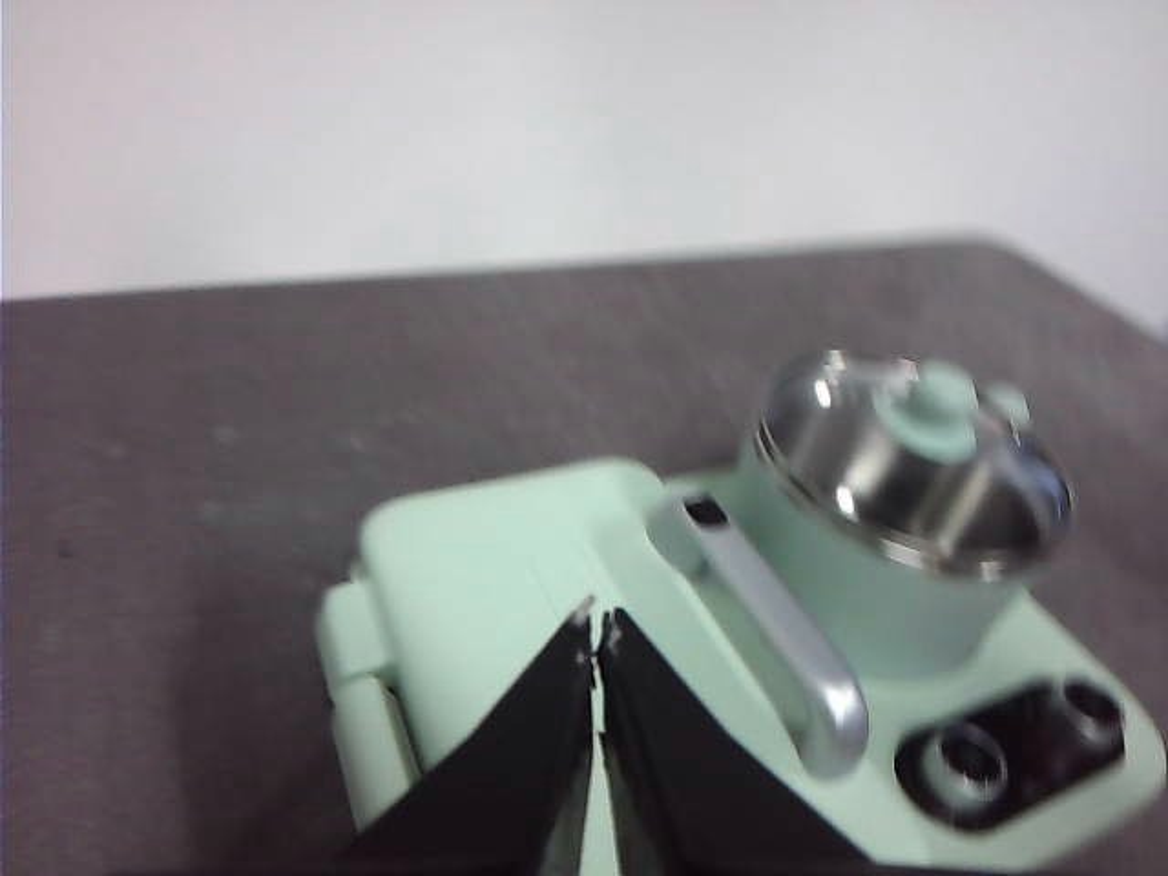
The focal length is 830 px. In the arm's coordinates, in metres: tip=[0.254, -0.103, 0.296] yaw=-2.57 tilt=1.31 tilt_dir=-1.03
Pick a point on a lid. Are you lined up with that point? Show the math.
Lid: pixel (922, 460)
Going straight down, the gripper lands: below the picture
Error right in the picture ≈ 0.176 m
Error up in the picture ≈ 0.233 m
Picture right, in the arm's axes = (cos(yaw), sin(yaw)) = (cos(-2.57), sin(-2.57)) = (-0.841, -0.541)
Picture up, in the arm's axes = (-sin(yaw), cos(yaw)) = (0.541, -0.841)
Move = error right * picture right + error up * picture up = 0.176 * (-0.841, -0.541) + 0.233 * (0.541, -0.841) = (-0.022, -0.291) m
Goal = tip + move = (0.254, -0.103) + (-0.022, -0.291) = (0.232, -0.394) m
Distance to move = sqrt((-0.022)^2 + (-0.291)^2) = 0.292 m
Lined up (within 0.02 m)? 0.292 >= 0.02, so no
